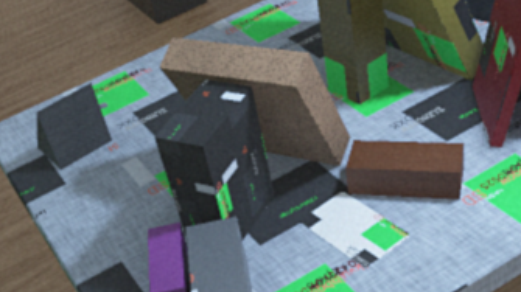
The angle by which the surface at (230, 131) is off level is 90°.
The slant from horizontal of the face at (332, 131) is 89°.
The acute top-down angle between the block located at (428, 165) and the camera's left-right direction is 15°.
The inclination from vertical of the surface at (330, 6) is 0°.
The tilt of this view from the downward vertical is 53°.
